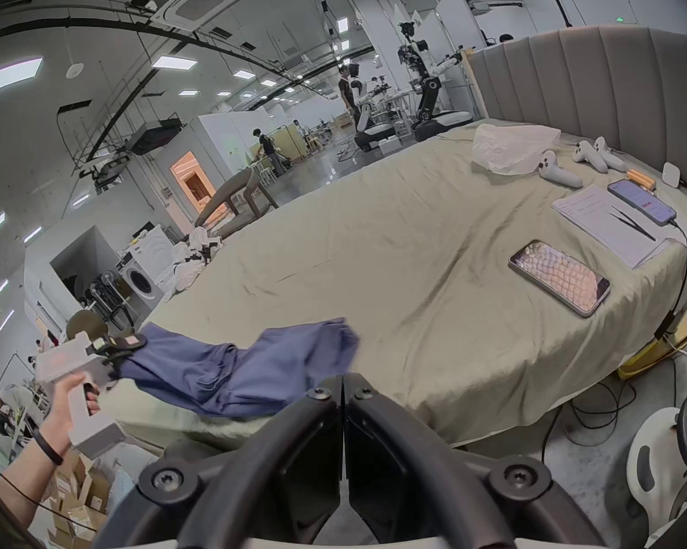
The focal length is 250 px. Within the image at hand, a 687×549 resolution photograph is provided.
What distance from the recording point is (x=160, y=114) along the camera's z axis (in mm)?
5129

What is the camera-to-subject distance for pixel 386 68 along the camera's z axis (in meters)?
4.47

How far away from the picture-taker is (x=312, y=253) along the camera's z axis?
0.64 metres

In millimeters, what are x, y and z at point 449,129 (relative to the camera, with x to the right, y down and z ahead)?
(1124, -1536, 2198)

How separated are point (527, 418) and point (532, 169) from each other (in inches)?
21.31

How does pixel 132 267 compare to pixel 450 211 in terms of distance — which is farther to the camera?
pixel 132 267

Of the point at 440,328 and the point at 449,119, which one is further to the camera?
the point at 449,119

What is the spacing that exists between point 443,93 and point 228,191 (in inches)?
150.32

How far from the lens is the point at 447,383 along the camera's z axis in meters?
0.24

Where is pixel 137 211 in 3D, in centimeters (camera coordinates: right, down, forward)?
(-641.1, -191.7, 589.7)

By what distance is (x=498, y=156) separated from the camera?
0.50m

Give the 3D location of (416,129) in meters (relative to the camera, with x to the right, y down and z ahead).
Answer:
(0.810, -1.608, 2.406)

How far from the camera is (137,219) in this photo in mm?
5859

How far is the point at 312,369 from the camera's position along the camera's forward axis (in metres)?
0.32

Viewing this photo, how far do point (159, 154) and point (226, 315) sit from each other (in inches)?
338.29

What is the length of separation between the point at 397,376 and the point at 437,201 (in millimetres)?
438

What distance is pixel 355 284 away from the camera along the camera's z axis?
1.509 feet

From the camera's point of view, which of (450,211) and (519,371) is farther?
(450,211)

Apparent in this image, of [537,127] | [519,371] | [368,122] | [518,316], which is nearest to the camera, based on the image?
[519,371]

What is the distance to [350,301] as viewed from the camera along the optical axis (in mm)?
427

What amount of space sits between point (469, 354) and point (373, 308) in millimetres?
171

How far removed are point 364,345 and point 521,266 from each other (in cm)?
25.5

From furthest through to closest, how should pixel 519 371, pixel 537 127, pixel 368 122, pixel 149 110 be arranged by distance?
pixel 149 110 → pixel 368 122 → pixel 537 127 → pixel 519 371
